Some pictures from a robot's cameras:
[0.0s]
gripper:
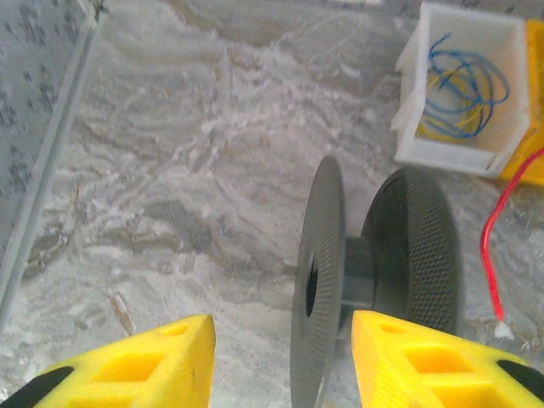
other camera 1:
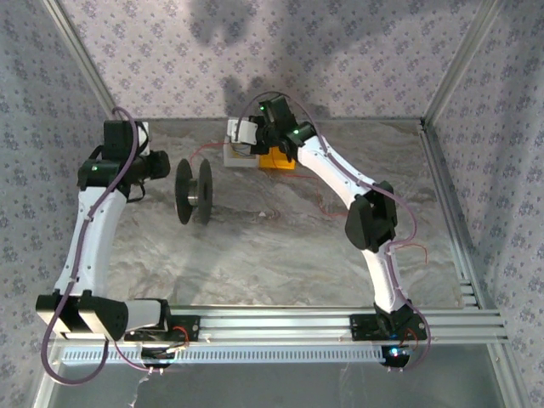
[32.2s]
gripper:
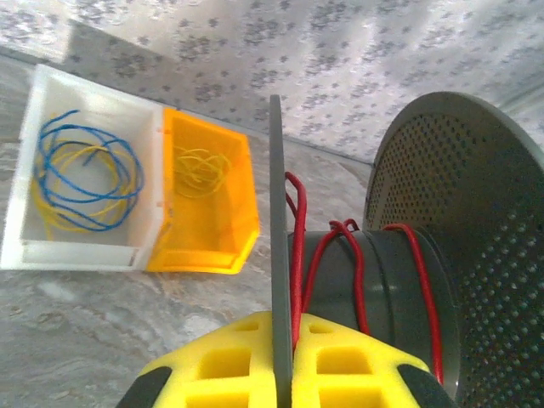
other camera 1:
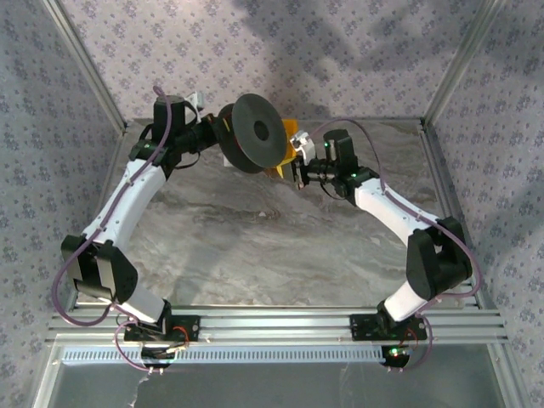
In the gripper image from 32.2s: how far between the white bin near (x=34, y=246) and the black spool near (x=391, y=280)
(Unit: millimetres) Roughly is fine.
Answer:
~297 mm
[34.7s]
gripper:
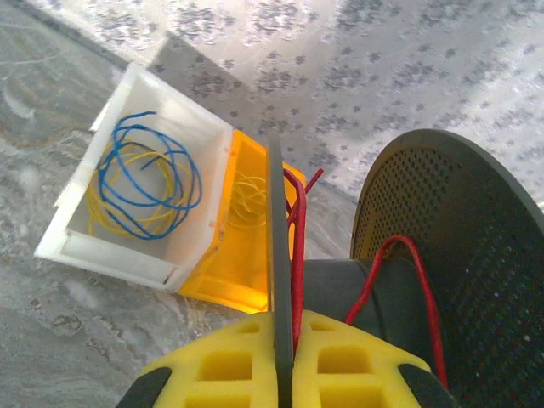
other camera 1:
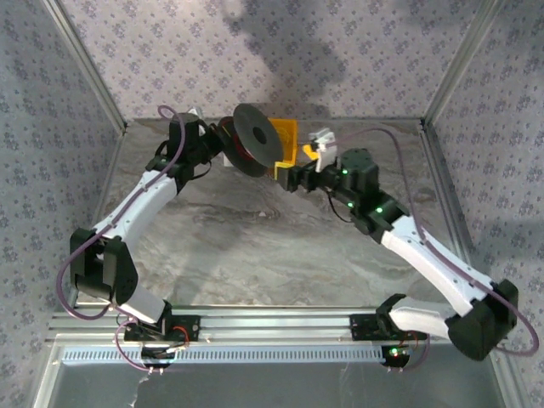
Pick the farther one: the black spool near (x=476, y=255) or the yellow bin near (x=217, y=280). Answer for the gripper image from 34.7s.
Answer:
the yellow bin
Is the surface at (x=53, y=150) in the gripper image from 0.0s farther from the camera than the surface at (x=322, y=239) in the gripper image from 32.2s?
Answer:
yep
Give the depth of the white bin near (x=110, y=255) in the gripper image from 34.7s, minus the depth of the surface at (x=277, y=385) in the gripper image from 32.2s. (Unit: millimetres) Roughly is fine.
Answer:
216 mm
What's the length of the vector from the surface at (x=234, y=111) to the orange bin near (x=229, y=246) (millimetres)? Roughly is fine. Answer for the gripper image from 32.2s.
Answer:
~248 mm
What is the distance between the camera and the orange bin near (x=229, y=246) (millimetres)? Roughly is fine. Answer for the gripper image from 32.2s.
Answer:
~434 mm
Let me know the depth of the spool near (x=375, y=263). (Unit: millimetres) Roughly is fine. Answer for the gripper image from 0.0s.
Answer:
~252 mm
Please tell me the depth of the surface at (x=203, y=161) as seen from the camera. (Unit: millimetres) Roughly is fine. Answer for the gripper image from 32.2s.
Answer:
~408 mm
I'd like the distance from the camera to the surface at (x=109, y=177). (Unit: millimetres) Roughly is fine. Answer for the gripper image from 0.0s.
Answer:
~385 mm
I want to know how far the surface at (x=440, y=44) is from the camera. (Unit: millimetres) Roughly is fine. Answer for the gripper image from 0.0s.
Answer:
~410 mm
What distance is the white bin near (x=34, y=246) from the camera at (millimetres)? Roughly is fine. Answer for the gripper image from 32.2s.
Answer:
~282 mm
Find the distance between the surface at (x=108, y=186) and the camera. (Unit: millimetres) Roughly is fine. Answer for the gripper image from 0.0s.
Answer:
~382 mm
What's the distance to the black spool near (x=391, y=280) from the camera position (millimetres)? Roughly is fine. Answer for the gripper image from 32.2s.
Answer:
~118 mm
